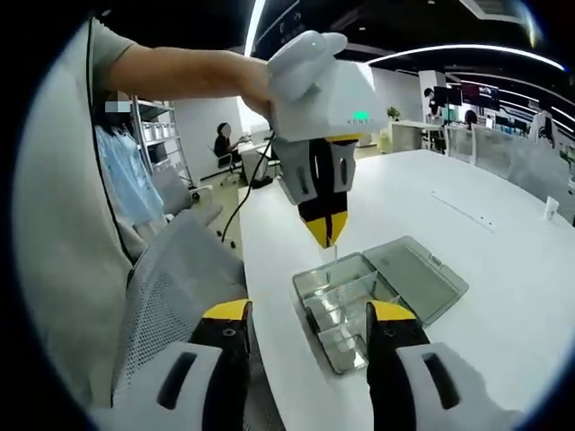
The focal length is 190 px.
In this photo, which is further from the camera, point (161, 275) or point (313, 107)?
point (161, 275)

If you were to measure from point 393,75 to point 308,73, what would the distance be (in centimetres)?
595.9

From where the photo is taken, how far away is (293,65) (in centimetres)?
7.6

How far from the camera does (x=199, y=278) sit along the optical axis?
274 millimetres

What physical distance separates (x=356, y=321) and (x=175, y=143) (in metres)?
3.898

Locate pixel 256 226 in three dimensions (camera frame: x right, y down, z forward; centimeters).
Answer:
(-12.6, 2.2, 50.9)

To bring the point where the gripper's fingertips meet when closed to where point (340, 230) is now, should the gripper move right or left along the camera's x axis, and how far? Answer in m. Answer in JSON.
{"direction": "right", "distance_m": 0.031}

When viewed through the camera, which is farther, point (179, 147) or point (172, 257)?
point (179, 147)

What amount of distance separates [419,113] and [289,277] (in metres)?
6.268

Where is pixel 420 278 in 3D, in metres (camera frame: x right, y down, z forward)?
(0.191, 0.098, 0.255)

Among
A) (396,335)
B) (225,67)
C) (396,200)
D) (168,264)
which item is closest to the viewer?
(396,335)

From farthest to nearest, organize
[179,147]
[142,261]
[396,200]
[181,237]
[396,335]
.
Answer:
[179,147] > [396,200] > [181,237] > [142,261] > [396,335]

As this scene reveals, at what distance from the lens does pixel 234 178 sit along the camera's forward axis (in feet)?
12.456

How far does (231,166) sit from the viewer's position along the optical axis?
11.582ft

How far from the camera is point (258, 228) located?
0.497 meters

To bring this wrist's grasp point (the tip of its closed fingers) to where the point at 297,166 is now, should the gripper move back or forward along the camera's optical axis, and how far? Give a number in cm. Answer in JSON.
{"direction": "forward", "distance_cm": 3.7}

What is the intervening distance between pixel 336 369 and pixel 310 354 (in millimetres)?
42

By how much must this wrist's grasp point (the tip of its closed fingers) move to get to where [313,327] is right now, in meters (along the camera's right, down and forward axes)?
(0.002, 0.079, 0.079)

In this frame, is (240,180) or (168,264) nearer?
(168,264)

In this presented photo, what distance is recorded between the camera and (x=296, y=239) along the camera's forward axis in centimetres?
43.1

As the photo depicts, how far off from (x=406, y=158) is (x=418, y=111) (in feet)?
17.489

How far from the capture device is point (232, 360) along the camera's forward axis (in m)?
0.055

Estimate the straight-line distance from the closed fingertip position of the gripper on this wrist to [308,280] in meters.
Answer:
0.160

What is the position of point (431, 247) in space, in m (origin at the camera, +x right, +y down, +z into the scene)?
(0.267, 0.059, 0.325)

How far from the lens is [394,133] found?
339.0 centimetres

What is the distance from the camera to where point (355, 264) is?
298 mm

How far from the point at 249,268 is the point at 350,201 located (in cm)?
34.1
